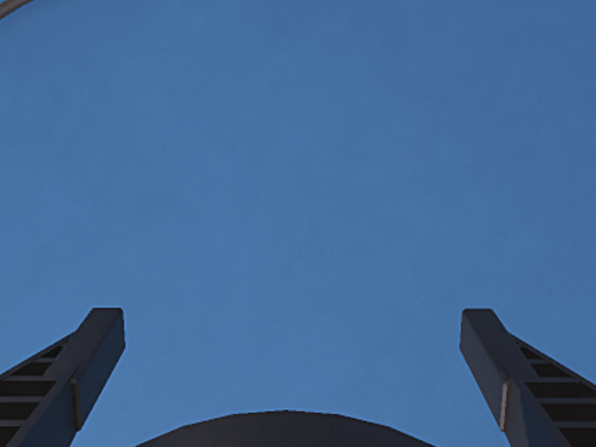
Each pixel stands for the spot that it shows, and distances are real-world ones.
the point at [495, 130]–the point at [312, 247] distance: 0.075 metres
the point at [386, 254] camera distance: 0.221 metres
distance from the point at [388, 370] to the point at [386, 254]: 0.037 metres
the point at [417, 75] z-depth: 0.236 metres
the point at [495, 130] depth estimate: 0.226 metres
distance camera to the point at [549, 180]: 0.219 metres
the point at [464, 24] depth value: 0.238 metres
